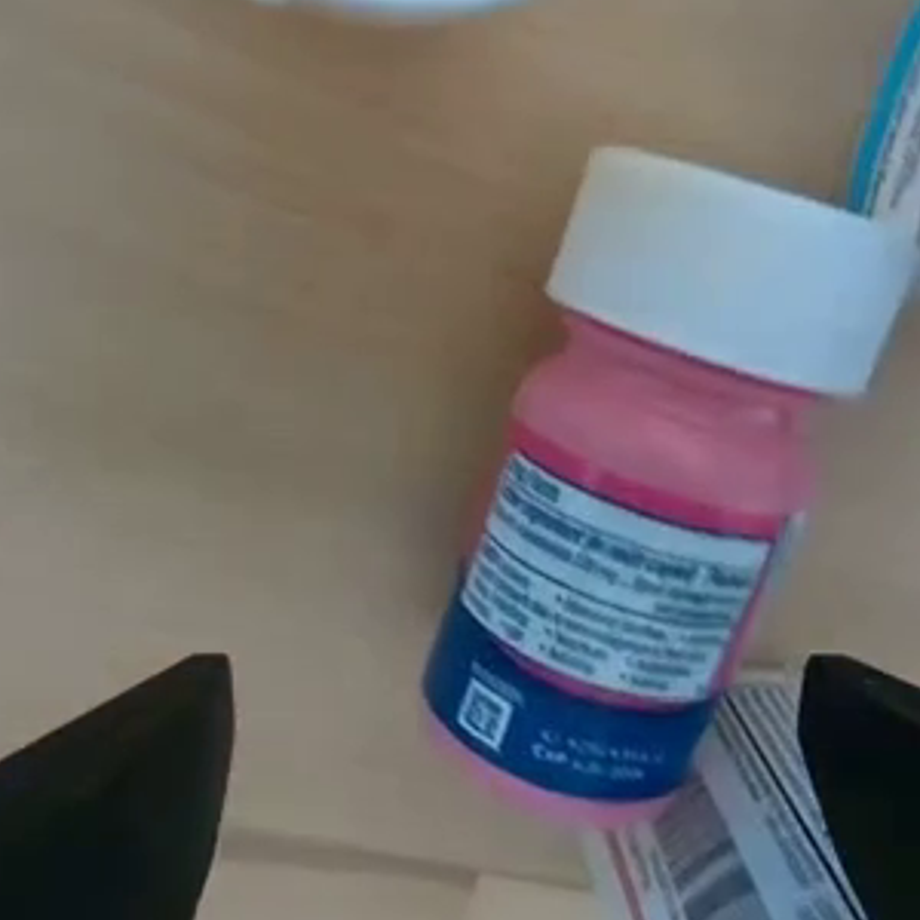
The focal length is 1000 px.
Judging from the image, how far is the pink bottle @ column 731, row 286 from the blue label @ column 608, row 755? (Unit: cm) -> 5.6 cm
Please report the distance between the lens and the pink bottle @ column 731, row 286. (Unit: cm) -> 10.4 cm
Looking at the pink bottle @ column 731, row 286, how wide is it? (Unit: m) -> 0.034 m
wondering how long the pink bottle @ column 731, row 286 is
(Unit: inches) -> 3.0 in
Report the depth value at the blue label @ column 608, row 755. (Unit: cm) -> 12.0 cm
